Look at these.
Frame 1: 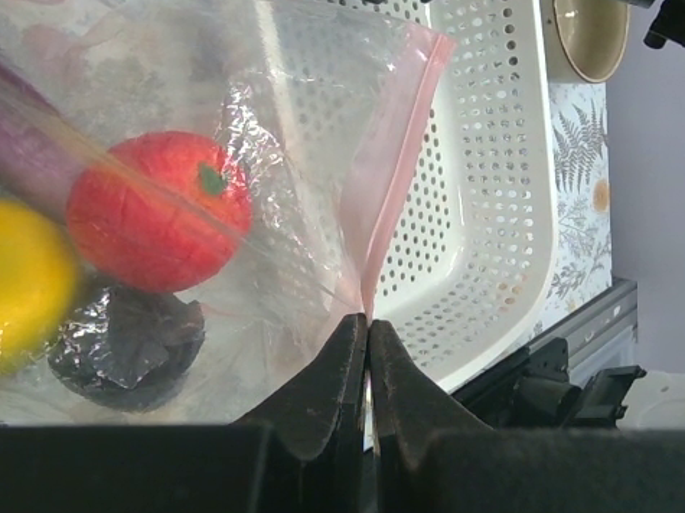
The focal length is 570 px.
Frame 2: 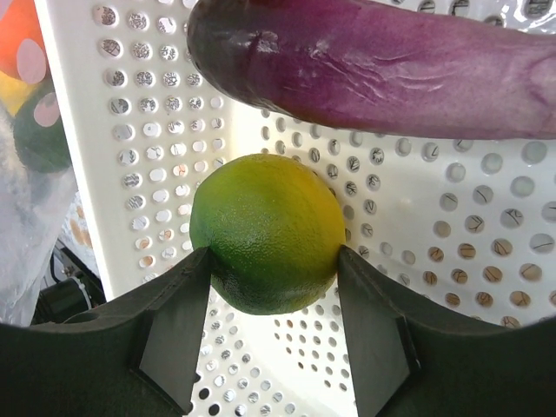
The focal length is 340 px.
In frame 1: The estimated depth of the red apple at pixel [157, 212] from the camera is 0.212 m.
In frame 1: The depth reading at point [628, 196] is 0.726 m.
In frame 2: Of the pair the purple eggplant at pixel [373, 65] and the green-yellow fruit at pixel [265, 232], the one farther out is the green-yellow fruit.
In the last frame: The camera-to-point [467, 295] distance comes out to 0.138 m.
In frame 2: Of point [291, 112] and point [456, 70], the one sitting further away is point [291, 112].
